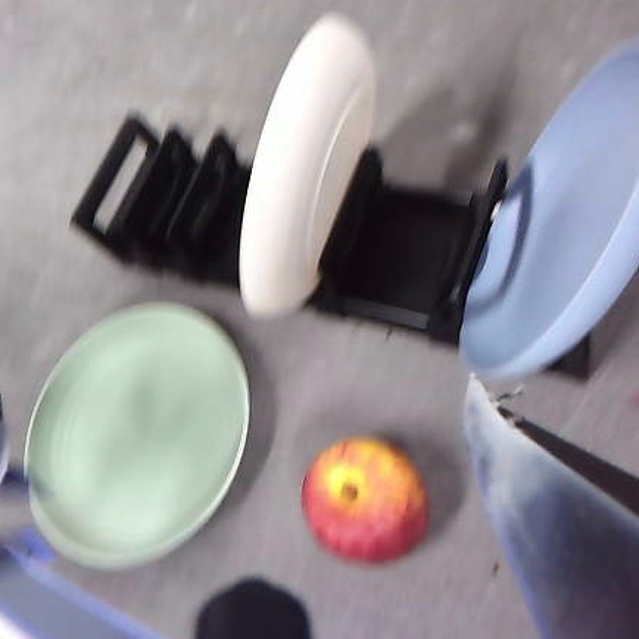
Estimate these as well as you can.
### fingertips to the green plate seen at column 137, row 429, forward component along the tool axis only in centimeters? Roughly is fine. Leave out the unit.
34

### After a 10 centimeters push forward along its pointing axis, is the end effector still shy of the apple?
Yes

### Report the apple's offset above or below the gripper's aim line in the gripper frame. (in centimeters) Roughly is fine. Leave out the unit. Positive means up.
-18

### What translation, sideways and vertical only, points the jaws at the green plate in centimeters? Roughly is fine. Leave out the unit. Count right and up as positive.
-8, -23

